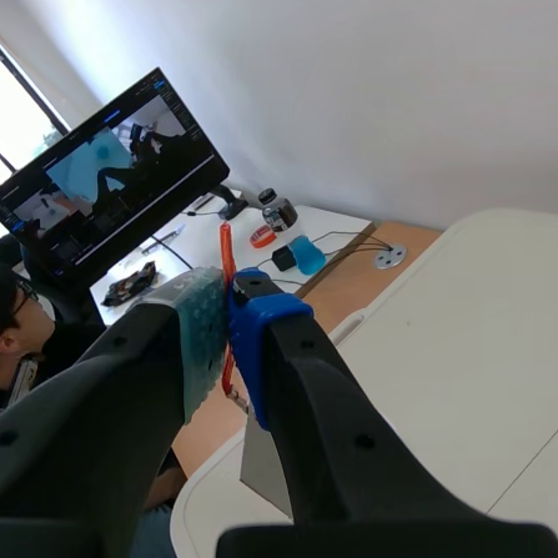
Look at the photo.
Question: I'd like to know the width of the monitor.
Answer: Approximately 1.2 feet.

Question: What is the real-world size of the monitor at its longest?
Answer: I'd put the monitor at 2.0 feet.

